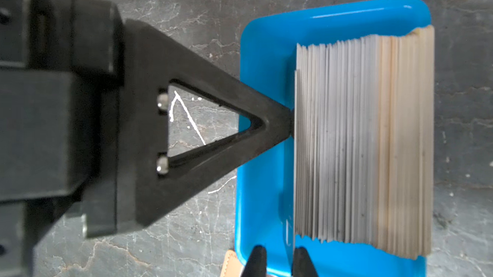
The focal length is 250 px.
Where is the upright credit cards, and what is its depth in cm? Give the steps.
Position in the image: (362, 140)
Edges: (294, 141), (433, 142)
Span in the image = √((433 - 294)² + (142 - 141)²) = 139 px
Actual span ≈ 5.9 cm
Distance from the camera = focal length × actual span / span in the image = 250 × 5.9 / 139 = 10.6 cm
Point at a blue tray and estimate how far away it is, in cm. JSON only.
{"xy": [323, 17], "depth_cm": 12.6}
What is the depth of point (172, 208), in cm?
9.0
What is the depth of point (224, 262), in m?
0.184
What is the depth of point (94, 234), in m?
0.077
